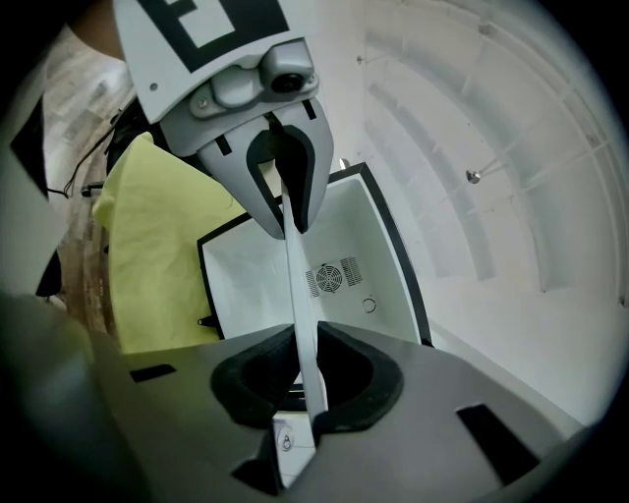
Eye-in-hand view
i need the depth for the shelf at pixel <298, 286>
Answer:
Close to 9.8 cm.
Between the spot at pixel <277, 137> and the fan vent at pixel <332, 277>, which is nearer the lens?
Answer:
I'd say the spot at pixel <277, 137>.
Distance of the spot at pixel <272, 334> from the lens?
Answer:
8.7 cm from the camera.
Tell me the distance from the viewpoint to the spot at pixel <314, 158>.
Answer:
10.8 cm.
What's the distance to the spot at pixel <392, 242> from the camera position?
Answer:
Roughly 24.8 cm from the viewpoint.
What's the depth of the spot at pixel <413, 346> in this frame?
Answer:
Close to 5.4 cm.
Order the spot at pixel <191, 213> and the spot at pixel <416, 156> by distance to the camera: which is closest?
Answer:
That would be the spot at pixel <191, 213>.
